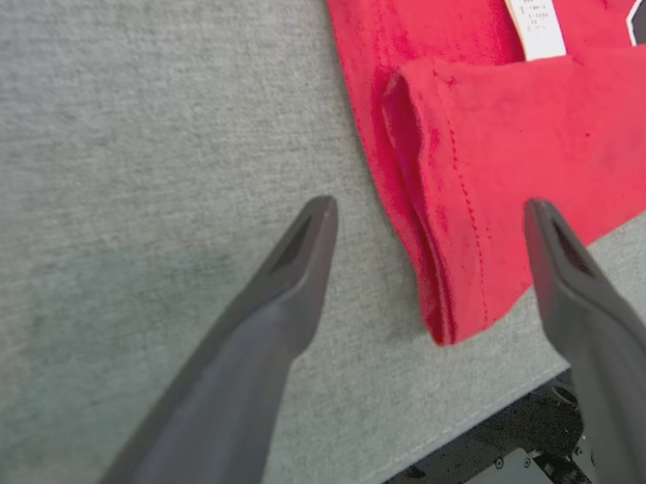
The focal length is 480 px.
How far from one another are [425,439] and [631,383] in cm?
11.0

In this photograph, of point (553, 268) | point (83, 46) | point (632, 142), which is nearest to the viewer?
point (553, 268)

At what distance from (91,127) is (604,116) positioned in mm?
163

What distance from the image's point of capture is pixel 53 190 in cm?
10.6

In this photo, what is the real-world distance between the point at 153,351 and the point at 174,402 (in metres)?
0.052

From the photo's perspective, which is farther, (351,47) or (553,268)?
(351,47)

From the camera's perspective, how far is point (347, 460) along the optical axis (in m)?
0.148

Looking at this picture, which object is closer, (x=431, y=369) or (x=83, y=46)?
(x=83, y=46)

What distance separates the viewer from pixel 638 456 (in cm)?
5.5

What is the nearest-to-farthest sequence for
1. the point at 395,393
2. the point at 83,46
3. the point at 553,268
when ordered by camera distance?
the point at 553,268 < the point at 83,46 < the point at 395,393

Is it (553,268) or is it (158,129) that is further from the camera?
(158,129)

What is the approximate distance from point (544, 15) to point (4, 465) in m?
0.193

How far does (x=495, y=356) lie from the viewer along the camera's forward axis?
0.545 feet

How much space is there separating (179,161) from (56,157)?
0.076 ft

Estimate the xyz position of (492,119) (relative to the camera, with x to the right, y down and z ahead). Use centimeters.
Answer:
(5.2, -3.8, 13.5)

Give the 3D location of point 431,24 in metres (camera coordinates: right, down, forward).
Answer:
(0.032, -0.066, 0.133)

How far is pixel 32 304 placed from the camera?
0.108 meters

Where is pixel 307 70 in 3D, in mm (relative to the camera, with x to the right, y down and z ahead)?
(-4, -45, 123)

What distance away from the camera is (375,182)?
134mm

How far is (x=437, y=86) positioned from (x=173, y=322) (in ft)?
0.295

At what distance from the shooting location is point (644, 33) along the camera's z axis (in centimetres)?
17.5

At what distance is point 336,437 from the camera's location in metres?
0.144

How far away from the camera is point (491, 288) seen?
143 millimetres
